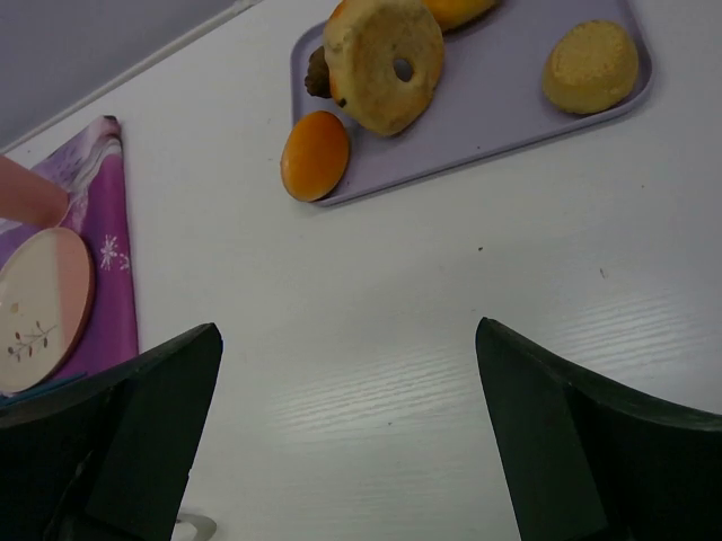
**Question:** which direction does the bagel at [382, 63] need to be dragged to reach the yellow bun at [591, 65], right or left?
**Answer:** right

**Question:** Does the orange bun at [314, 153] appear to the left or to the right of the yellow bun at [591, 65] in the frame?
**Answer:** left

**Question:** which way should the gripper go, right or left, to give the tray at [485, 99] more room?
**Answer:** left

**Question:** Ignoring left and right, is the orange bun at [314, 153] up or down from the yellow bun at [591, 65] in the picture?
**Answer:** down

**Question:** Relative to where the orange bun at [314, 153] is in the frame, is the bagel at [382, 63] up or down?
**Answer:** up

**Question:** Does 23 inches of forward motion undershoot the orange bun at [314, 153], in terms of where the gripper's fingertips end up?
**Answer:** no

